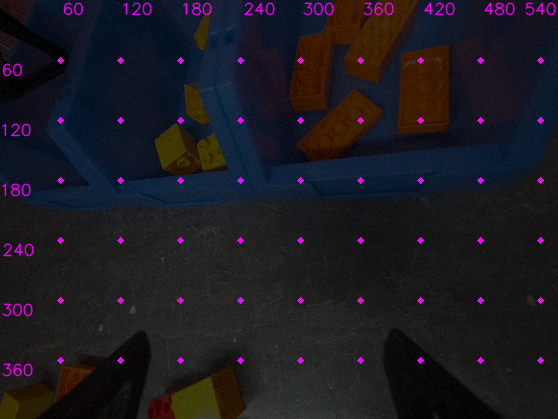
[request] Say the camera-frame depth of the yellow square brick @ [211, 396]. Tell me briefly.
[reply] Maybe 172 mm.
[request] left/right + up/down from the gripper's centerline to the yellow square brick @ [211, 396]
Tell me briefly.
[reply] Approximately 36 mm to the left and 101 mm down.
